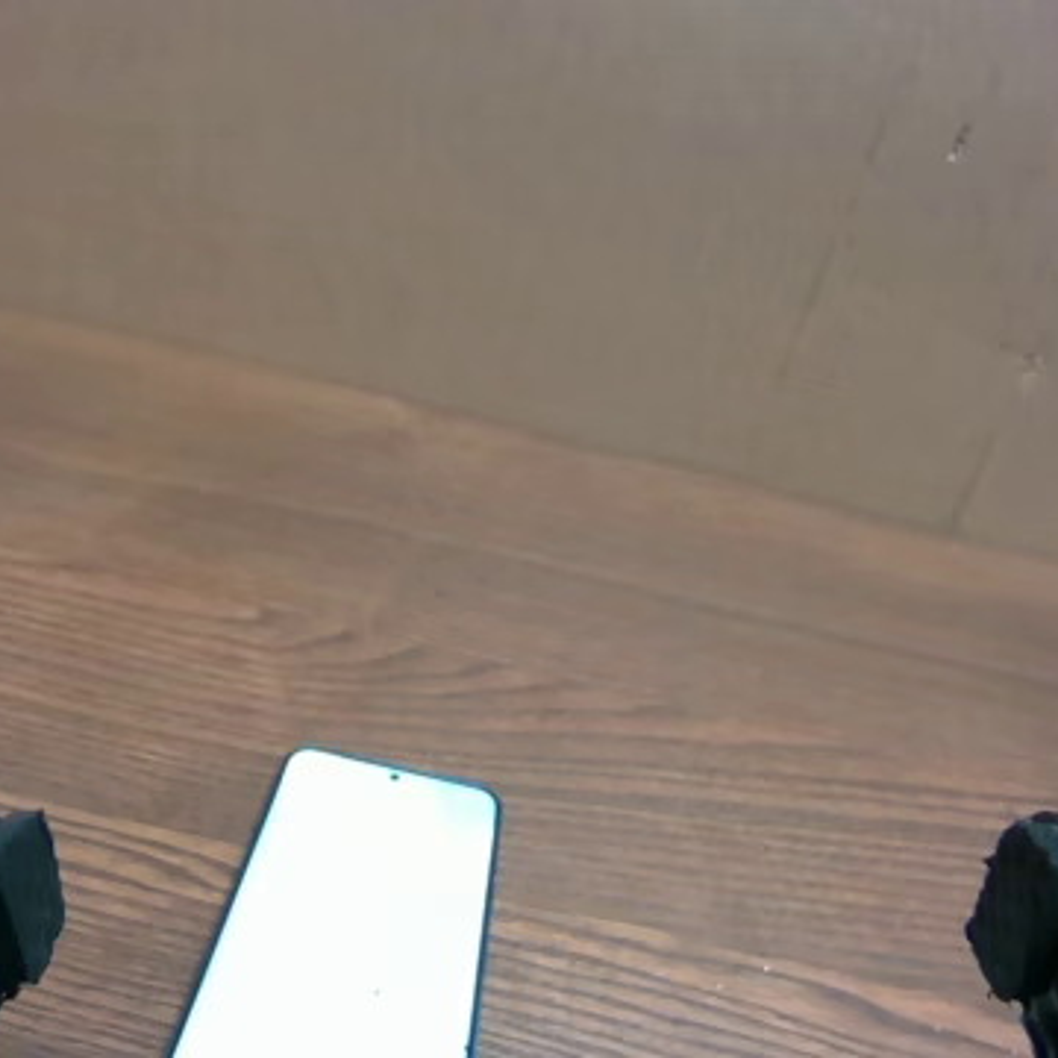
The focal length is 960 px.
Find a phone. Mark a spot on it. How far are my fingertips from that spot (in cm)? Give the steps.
Where the fingertips would meet: pixel (474, 869), depth ≈ 9.5 cm
Phone: pixel (342, 974), depth ≈ 26.0 cm
Forward = object depth - fingertip depth = 26.0 - 9.5 = 16.5 cm
Right of the fingertips ≈ -3.8 cm
Down from the fingertips ≈ 8.7 cm
Straight-line distance = √(forward² + right² + down²) = √(16.5² + (-3.8)² + 8.7²) = 19.0 cm
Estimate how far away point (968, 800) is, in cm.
39.5
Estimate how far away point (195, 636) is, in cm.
37.8
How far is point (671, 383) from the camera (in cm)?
60.2
